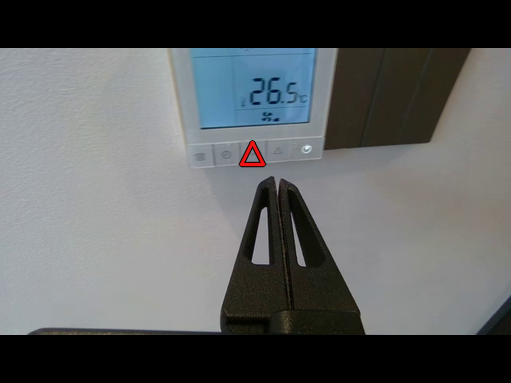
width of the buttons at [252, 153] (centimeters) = 1.4
